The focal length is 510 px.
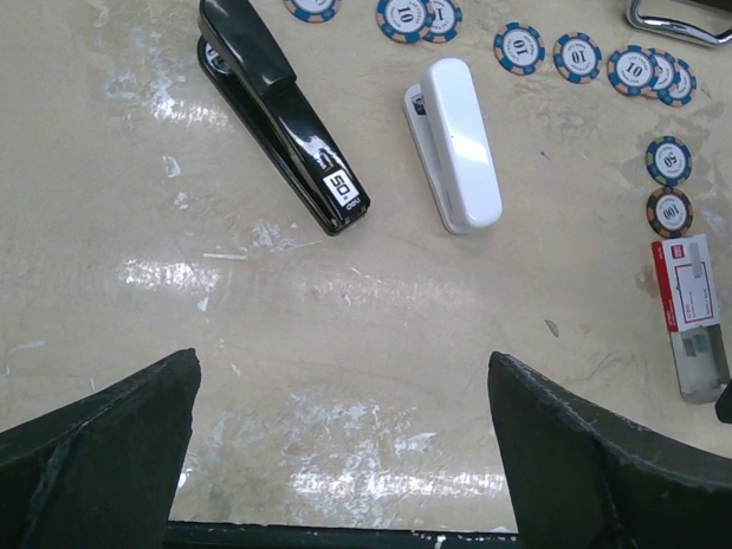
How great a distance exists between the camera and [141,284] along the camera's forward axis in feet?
1.010

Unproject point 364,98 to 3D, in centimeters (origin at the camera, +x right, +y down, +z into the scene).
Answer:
(-0.1, -11.9, 34.7)

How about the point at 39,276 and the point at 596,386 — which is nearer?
the point at 39,276

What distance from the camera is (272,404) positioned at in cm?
31.6

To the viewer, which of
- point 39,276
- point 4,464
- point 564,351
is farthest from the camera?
point 564,351

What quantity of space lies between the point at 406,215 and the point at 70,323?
0.217 metres

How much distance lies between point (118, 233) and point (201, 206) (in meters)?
0.051

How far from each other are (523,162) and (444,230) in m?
0.080

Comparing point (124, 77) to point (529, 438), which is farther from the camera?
point (124, 77)

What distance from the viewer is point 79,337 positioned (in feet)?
0.979

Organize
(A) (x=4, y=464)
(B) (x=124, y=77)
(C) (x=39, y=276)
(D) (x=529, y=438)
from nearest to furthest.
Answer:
(A) (x=4, y=464) < (D) (x=529, y=438) < (C) (x=39, y=276) < (B) (x=124, y=77)

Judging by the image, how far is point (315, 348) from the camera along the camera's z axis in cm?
32.4

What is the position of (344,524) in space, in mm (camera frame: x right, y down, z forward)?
(-13, 158, 317)

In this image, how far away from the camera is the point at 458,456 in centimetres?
33.6

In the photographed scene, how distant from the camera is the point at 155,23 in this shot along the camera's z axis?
0.324 meters

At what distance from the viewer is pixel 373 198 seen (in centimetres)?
34.1

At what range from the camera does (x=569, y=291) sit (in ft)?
1.192

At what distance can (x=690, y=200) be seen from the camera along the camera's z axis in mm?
391

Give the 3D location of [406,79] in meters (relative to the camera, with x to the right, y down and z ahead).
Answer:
(0.028, -0.135, 0.354)

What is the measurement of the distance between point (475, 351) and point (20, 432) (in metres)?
0.293

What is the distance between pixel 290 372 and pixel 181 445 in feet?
0.619

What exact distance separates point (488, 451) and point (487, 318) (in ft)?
0.293
